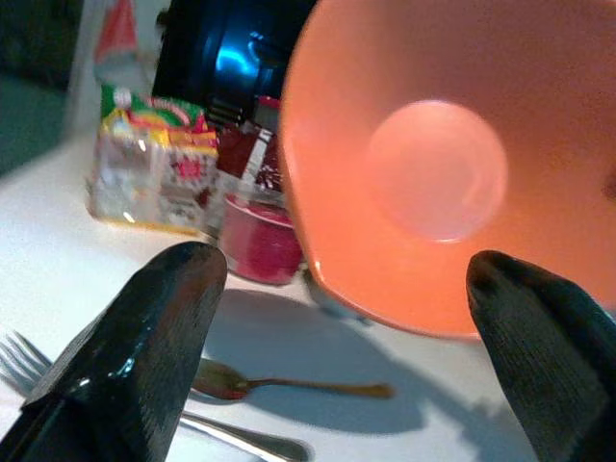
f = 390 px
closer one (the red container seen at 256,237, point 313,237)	Point 313,237
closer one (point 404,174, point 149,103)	Point 404,174
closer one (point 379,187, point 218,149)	Point 379,187
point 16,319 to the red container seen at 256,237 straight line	0.238 metres
